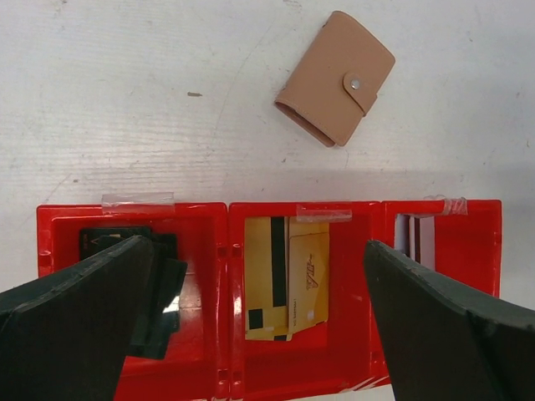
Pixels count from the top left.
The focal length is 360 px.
Only counting the approach direction, the card holder at (325, 98) is forward of the fingertip plane by twenty centimetres.
Lining my fingers up with the card holder at (325, 98) takes a sideways move of six centimetres to the right.
